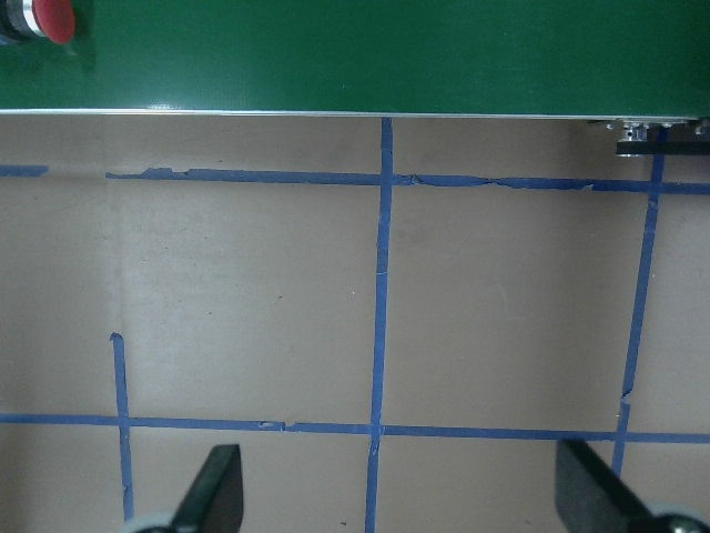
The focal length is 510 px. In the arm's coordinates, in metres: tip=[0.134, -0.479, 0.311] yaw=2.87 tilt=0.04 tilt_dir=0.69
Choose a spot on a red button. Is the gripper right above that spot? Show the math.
Red button: pixel (52, 19)
Where the gripper would land: (379, 286)
Gap right in the picture ≈ -0.224 m
Gap up in the picture ≈ 0.205 m
Picture right, in the arm's axes = (cos(yaw), sin(yaw)) = (cos(2.87), sin(2.87)) = (-0.963, 0.268)
Picture up, in the arm's axes = (-sin(yaw), cos(yaw)) = (-0.268, -0.963)
Move = gap right · picture right + gap up · picture up = -0.224 · (-0.963, 0.268) + 0.205 · (-0.268, -0.963) = (0.161, -0.257) m
Goal = tip + move = (0.134, -0.479) + (0.161, -0.257) = (0.295, -0.736) m
Distance to move = √(0.161² + (-0.257)²) = 0.303 m
Lined up (within 0.02 m)? 0.303 ≥ 0.02, so no
